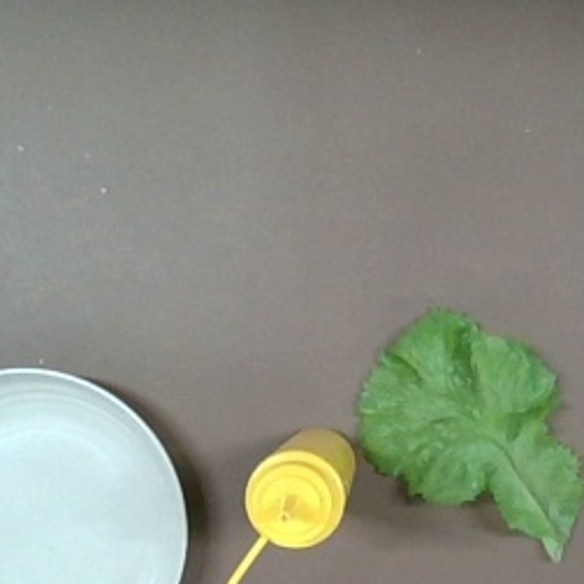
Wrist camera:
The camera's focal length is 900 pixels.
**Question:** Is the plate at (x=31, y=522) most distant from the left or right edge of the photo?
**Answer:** Right.

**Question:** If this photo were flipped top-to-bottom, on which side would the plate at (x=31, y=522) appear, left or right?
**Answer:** Left.

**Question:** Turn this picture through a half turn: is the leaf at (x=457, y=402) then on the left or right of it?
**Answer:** Left.

